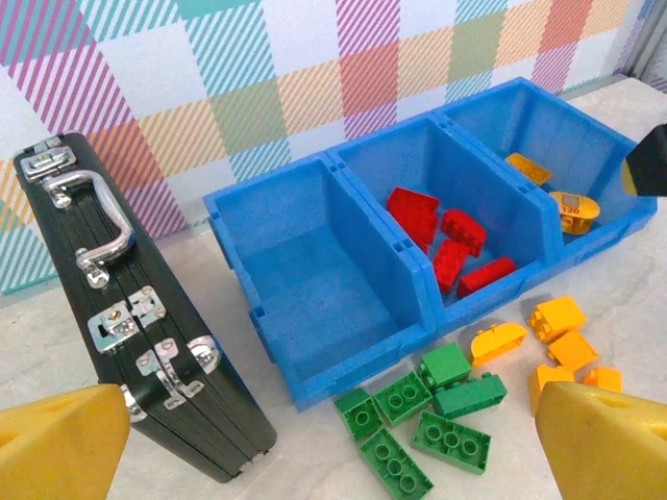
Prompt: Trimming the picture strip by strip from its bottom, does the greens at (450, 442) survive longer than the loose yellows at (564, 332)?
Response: no

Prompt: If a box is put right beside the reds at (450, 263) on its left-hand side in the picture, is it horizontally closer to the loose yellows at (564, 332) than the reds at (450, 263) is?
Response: no

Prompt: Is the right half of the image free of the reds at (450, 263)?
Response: no

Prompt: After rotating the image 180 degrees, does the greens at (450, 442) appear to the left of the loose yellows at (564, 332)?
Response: no

